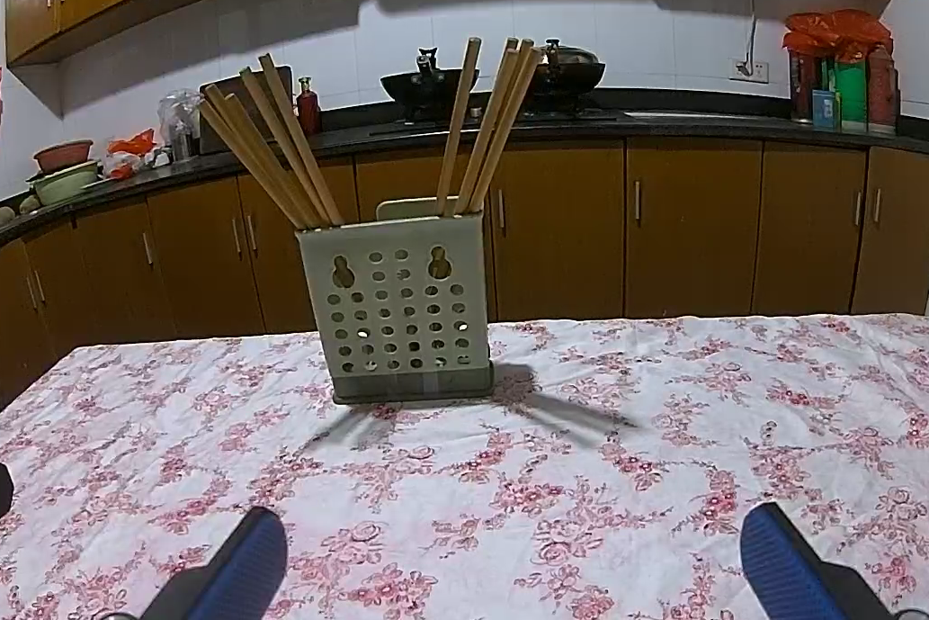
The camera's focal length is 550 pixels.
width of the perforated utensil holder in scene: 12.7 centimeters
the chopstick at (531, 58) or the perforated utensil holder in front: the chopstick
